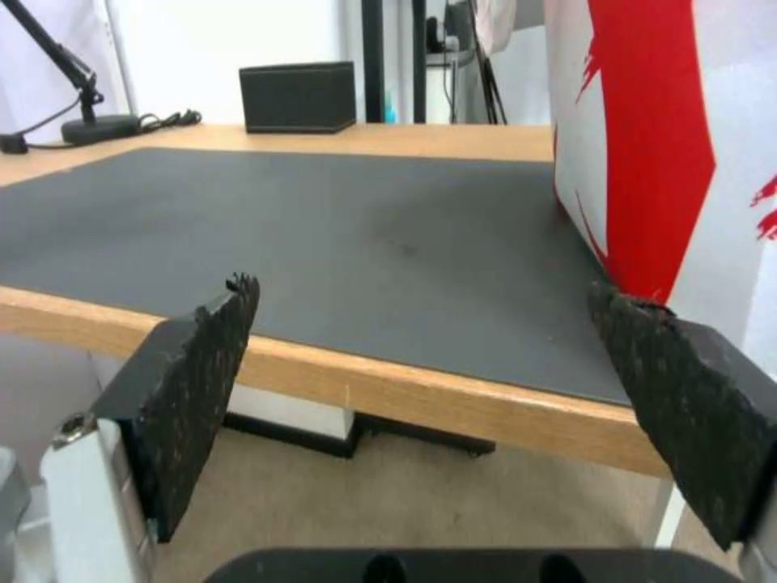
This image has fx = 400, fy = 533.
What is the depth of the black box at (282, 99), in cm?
79.6
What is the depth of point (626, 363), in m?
0.108
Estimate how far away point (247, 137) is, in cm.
77.8
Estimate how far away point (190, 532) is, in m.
1.090
